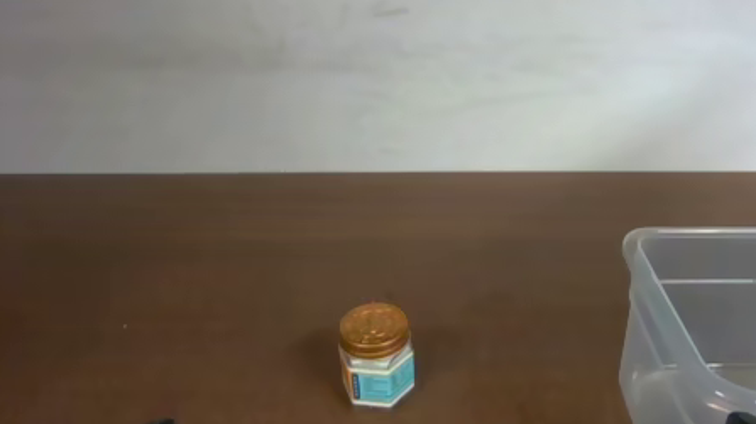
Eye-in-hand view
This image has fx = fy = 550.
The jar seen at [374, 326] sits 31 centimetres from the camera.
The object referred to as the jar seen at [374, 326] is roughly 6 centimetres long.
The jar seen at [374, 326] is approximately 4 centimetres in width.
